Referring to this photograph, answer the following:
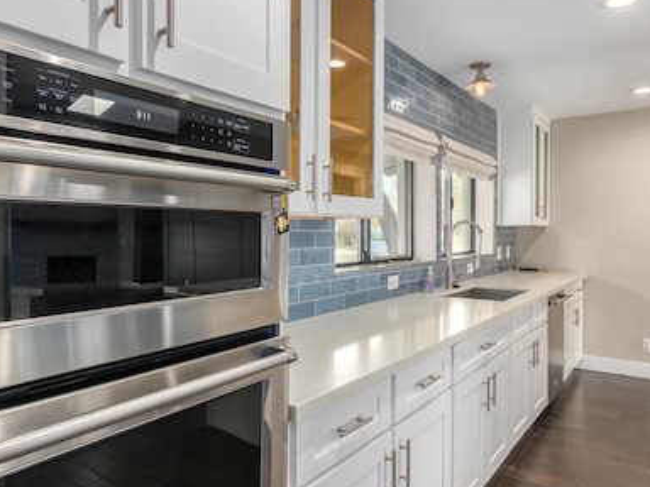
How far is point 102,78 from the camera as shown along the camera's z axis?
760mm

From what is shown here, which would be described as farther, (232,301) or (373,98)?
(373,98)

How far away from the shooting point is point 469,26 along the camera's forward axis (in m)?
2.58

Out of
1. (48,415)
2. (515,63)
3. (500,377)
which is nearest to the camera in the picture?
(48,415)

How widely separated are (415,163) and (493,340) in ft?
4.22

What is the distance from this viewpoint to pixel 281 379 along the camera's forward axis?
1.09 meters

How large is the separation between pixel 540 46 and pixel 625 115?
2172 millimetres

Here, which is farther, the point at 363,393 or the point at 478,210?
the point at 478,210

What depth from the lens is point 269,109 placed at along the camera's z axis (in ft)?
3.77

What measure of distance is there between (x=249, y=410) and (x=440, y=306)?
5.69 feet

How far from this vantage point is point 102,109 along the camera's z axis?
0.76 metres

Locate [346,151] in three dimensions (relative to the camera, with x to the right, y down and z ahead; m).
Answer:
(0.09, -0.37, 1.95)

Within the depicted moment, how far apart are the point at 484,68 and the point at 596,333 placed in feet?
9.72

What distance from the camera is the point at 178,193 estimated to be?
2.80 feet

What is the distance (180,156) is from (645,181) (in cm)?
476

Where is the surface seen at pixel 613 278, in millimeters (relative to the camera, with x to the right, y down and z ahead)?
(2758, 325, 4544)

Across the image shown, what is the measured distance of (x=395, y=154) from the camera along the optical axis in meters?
2.82

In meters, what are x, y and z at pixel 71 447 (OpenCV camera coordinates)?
(-0.36, 0.29, 0.72)

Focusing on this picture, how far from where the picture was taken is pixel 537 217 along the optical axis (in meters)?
4.47

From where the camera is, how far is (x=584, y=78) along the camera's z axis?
3.48m

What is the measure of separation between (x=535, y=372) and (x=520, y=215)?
1.64 m

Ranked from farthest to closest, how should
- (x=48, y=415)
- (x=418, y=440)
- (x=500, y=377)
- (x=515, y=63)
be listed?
(x=515, y=63) > (x=500, y=377) > (x=418, y=440) > (x=48, y=415)
